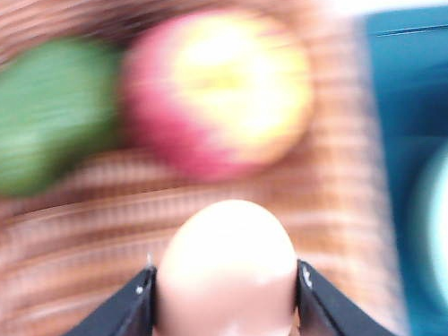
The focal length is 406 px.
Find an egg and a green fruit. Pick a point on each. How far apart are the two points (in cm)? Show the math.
Egg: pixel (226, 298), depth ~ 10.2 cm
Green fruit: pixel (30, 126), depth ~ 16.0 cm
Difference in the image plane ~ 9.2 cm
Depth difference = 16.0 - 10.2 = 5.8 cm
Straight-line distance = sqrt(difference in the image plane**2 + depth difference**2) = sqrt(9.2**2 + 5.8**2) = 10.9 cm
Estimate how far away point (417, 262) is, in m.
0.25
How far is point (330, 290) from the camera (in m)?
0.11
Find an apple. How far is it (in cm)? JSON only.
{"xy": [218, 95], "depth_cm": 15.5}
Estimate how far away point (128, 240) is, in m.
0.21
